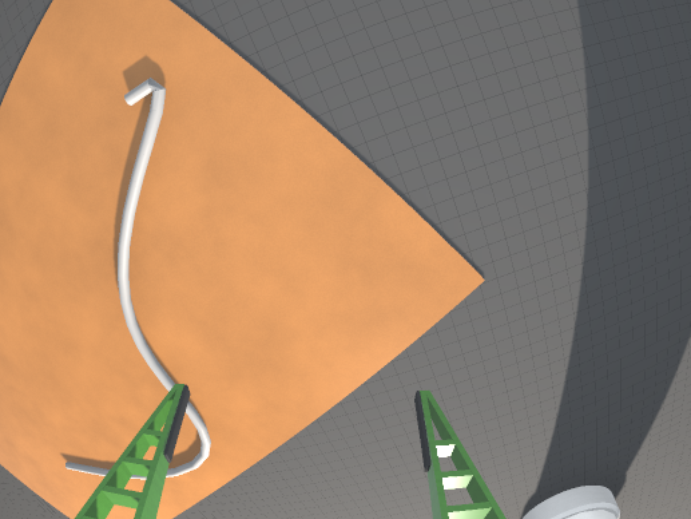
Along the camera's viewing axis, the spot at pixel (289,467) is 27cm out.
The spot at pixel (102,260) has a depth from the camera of 22cm.
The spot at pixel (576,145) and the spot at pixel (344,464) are 24cm apart.
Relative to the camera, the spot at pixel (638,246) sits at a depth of 20cm.
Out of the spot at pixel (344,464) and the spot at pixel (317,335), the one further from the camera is the spot at pixel (344,464).
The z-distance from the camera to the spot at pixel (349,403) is 25cm.
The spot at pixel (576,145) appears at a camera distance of 18cm.
